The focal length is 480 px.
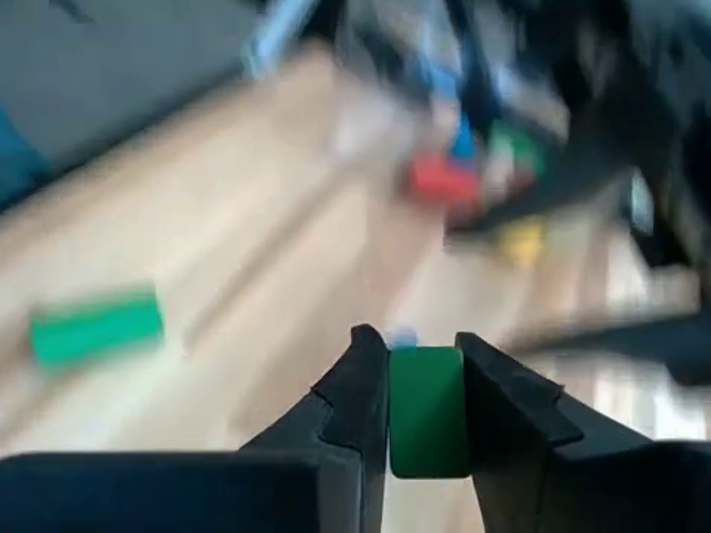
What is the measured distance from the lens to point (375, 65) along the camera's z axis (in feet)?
1.783

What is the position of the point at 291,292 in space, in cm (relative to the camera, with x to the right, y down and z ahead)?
(-4.4, 1.8, 33.4)

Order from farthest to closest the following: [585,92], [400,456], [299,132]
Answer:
[299,132] → [585,92] → [400,456]

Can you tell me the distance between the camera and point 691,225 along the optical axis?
0.515 ft

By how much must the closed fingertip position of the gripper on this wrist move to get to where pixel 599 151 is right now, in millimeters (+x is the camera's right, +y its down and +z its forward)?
(65, -57, 47)

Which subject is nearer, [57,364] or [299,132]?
[57,364]

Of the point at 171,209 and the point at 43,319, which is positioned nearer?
the point at 43,319

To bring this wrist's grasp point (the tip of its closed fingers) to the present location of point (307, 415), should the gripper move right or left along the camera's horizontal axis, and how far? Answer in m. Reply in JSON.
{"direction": "left", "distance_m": 0.022}

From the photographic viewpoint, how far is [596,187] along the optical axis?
0.498 ft

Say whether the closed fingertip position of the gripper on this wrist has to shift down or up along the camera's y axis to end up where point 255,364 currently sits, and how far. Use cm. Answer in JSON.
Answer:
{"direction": "down", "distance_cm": 4.0}

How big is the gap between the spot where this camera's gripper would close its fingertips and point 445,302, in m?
0.266

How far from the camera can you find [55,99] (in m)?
1.286

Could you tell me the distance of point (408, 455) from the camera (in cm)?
8.9

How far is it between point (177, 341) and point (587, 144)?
0.240 m

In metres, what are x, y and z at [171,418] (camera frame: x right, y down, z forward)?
(-0.099, 0.082, 0.262)

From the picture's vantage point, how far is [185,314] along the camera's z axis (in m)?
0.302

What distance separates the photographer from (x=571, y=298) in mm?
414

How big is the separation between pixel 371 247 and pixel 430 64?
0.259 metres

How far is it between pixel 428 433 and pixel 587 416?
32 mm

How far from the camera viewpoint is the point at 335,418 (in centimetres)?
6.7

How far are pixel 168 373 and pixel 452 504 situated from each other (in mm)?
179

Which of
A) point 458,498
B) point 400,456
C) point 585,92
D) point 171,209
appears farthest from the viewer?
point 171,209

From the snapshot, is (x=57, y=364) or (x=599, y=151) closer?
(x=599, y=151)

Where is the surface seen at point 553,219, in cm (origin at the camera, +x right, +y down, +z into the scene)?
(6.4, -1.5, 15.3)

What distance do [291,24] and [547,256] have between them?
0.339 metres

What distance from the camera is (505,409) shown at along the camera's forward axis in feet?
0.245

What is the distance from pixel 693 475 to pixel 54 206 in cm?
36.5
